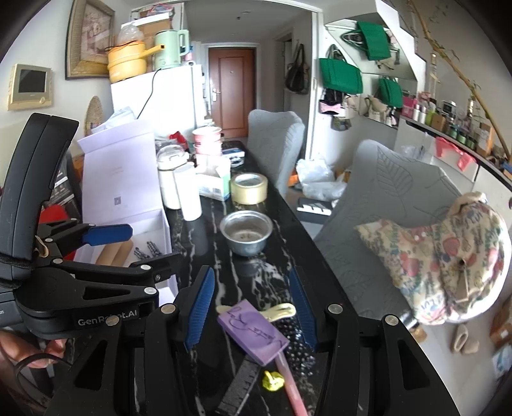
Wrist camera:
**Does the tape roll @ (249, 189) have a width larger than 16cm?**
no

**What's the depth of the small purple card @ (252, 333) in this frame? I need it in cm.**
22.0cm

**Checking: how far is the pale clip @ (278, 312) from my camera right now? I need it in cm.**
25.5cm

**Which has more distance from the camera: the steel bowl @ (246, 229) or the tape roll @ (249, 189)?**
the tape roll

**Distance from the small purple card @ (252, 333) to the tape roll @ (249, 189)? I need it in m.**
0.356m

